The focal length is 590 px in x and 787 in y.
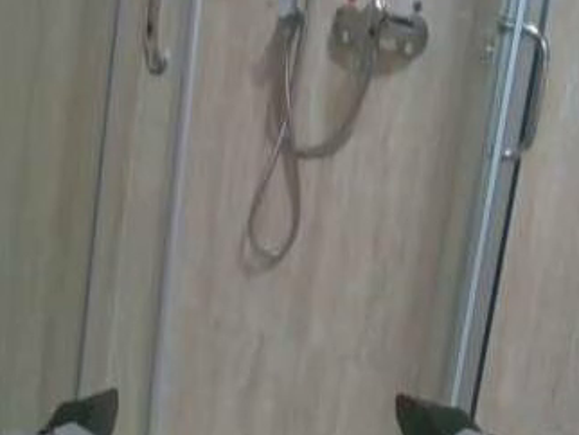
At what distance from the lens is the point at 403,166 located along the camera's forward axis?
4.157 ft

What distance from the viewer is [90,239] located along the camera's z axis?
1210mm

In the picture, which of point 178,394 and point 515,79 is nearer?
point 515,79

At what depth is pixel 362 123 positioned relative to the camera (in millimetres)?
1279

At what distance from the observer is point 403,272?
1.270 m

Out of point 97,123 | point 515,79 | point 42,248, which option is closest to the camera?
point 515,79

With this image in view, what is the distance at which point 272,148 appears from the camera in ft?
4.284

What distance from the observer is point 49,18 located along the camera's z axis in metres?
0.930

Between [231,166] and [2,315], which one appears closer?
[2,315]

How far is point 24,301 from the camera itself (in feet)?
3.341

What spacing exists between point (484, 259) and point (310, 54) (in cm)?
56.7

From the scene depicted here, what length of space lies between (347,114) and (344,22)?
0.147 m

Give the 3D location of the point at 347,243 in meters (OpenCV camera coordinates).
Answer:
(0.123, 0.042, 1.287)

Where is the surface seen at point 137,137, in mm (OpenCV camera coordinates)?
(-353, -139, 1327)

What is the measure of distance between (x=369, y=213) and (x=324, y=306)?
18.1 centimetres

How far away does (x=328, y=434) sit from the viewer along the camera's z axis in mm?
1301

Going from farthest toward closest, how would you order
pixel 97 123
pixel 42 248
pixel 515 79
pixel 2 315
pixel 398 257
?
pixel 398 257, pixel 97 123, pixel 42 248, pixel 2 315, pixel 515 79

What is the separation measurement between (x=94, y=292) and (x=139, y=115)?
0.319 metres

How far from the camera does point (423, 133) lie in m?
1.261

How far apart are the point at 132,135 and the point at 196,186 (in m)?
0.175

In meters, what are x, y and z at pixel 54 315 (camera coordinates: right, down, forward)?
(-0.462, 0.145, 1.111)

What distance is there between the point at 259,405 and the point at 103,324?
1.255ft

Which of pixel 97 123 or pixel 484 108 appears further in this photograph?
pixel 97 123
